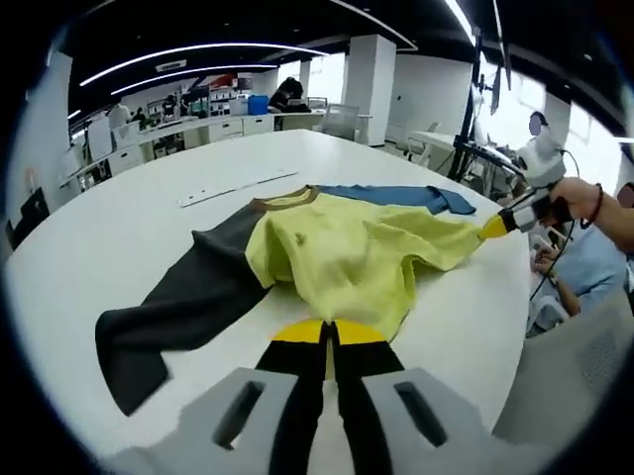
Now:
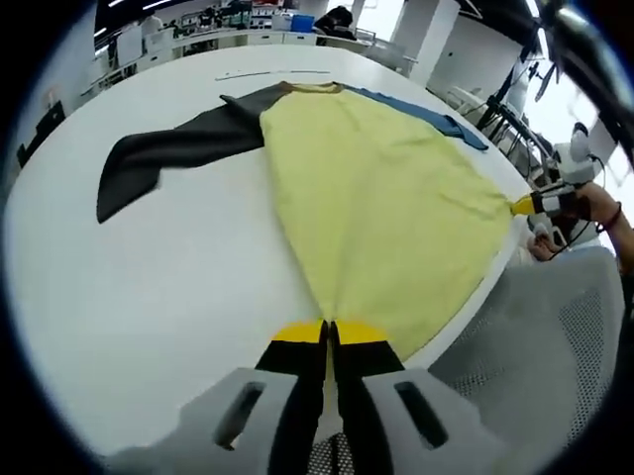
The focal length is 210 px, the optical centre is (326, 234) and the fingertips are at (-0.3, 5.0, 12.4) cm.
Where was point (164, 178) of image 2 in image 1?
[171, 367]
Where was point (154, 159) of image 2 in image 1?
[147, 343]
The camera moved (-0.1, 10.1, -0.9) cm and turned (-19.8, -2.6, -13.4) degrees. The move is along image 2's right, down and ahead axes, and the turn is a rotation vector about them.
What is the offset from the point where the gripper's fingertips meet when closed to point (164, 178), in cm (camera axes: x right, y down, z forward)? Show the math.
Same point in image 1: (171, 367)
Lens distortion: too large to triangulate
Depth ≈ 15.6 cm
Right of the camera ≈ -16.0 cm
Down from the camera ≈ -5.5 cm
Offset = (right, down, depth) − fingertips = (-16.0, -5.5, 15.6) − (-0.3, 5.0, 12.4) = (-15.7, -10.5, 3.2) cm
Between the fingers? no
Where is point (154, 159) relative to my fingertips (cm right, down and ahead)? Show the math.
Same point in image 1: (147, 343)
Lens distortion: too large to triangulate
Depth ≈ 15.8 cm
Right of the camera ≈ -18.7 cm
Down from the camera ≈ -8.0 cm
Offset = (right, down, depth) − fingertips = (-18.7, -8.0, 15.8) − (-0.3, 5.0, 12.4) = (-18.4, -13.0, 3.4) cm
Between the fingers? no
